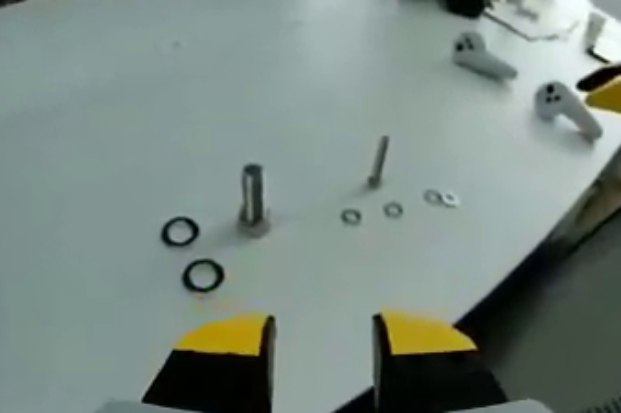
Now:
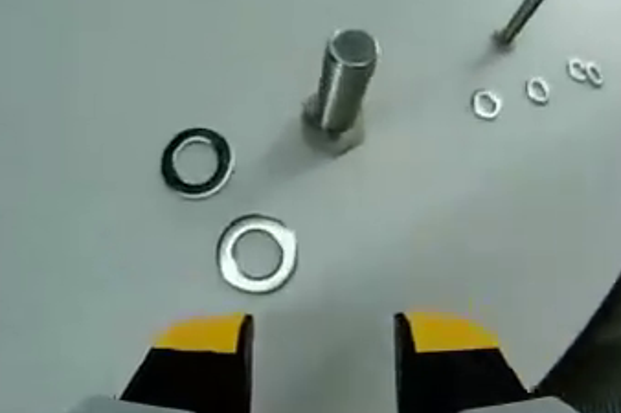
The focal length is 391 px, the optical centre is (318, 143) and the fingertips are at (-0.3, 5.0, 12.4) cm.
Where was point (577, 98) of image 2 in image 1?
[429, 213]
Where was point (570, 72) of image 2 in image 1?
[426, 197]
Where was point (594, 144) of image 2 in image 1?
[438, 240]
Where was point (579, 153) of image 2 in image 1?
[423, 245]
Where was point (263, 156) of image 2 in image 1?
[215, 233]
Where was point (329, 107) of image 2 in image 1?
[246, 203]
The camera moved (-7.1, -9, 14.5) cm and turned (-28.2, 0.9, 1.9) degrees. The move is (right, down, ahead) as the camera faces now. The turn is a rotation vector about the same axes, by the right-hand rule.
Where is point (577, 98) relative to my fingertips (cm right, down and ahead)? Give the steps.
Same point in image 1: (429, 213)
Lens distortion: too large to triangulate
Depth by eye ≈ 22.2 cm
Right of the camera ≈ 17.7 cm
Down from the camera ≈ -3.1 cm
Offset = (right, down, depth) − fingertips = (17.7, -3.1, 22.2) − (-0.3, 5.0, 12.4) = (18.0, -8.1, 9.8) cm
If I closed now, would that point be between the fingertips? no
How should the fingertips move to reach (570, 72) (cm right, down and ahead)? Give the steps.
Same point in image 1: (426, 197)
Lens distortion: too large to triangulate
Depth by eye ≈ 23.0 cm
Right of the camera ≈ 17.8 cm
Down from the camera ≈ -5.0 cm
Offset = (right, down, depth) − fingertips = (17.8, -5.0, 23.0) − (-0.3, 5.0, 12.4) = (18.1, -10.0, 10.6) cm
If I closed now, would that point be between the fingertips? no
